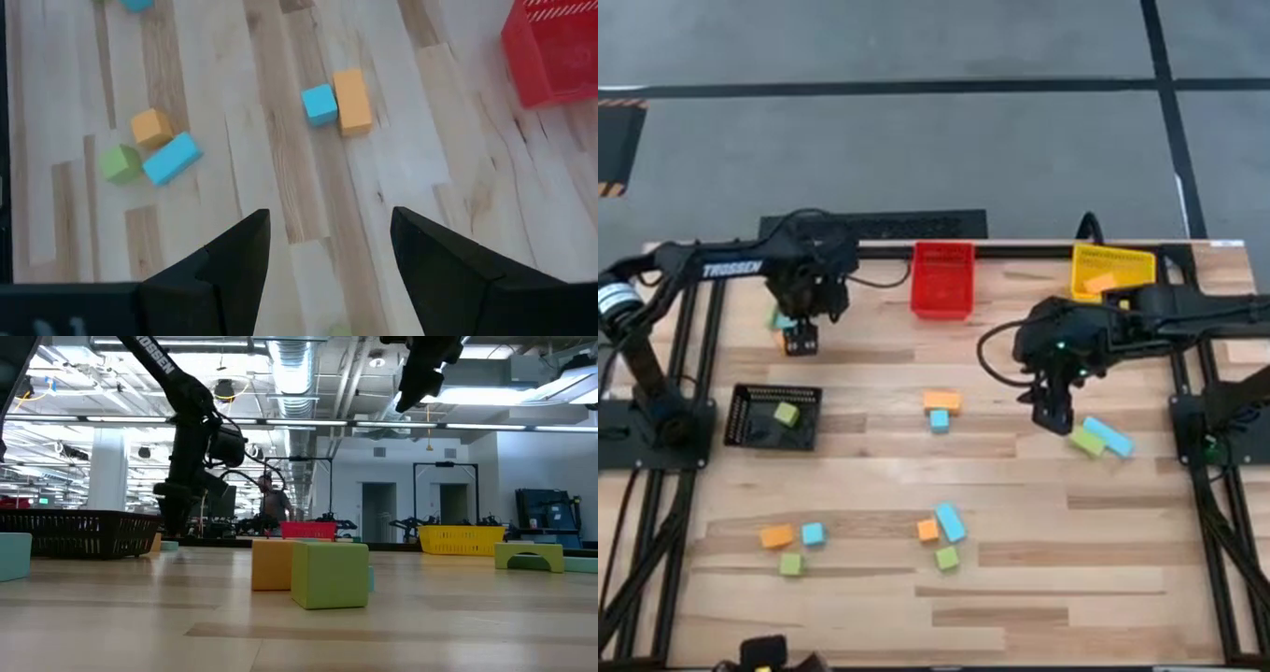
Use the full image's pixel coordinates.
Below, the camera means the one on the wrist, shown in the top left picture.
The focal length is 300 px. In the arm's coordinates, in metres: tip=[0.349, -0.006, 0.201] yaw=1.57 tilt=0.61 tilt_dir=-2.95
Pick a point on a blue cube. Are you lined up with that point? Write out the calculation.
Blue cube: pixel (318, 104)
Spot straight below the gripper: (341, 236)
Gap right in the image ≈ -0.019 m
Gap up in the image ≈ 0.129 m
Image right, in the arm's axes = (cos(yaw), sin(yaw)) = (cos(1.57), sin(1.57)) = (0.001, 1.000)
Image up, in the arm's axes = (-sin(yaw), cos(yaw)) = (-1.000, 0.001)
Move = gap right × image right + gap up × image up = -0.019 × (0.001, 1.000) + 0.129 × (-1.000, 0.001) = (-0.129, -0.019) m
New position = tip + move = (0.349, -0.006) + (-0.129, -0.019) = (0.220, -0.025) m
Distance to move = √((-0.129)² + (-0.019)²) = 0.130 m
Lined up (within 0.02 m)? 0.130 ≥ 0.02, so no
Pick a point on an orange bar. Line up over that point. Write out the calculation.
Orange bar: pixel (352, 101)
Spot straight below the gripper: (341, 236)
Gap right in the image ≈ 0.016 m
Gap up in the image ≈ 0.131 m
Image right, in the arm's axes = (cos(yaw), sin(yaw)) = (cos(1.57), sin(1.57)) = (0.001, 1.000)
Image up, in the arm's axes = (-sin(yaw), cos(yaw)) = (-1.000, 0.001)
Move = gap right × image right + gap up × image up = 0.016 × (0.001, 1.000) + 0.131 × (-1.000, 0.001) = (-0.131, 0.016) m
New position = tip + move = (0.349, -0.006) + (-0.131, 0.016) = (0.218, 0.010) m
Distance to move = √((-0.131)² + 0.016²) = 0.132 m
Lined up already (within 0.02 m)? 0.132 ≥ 0.02, so no
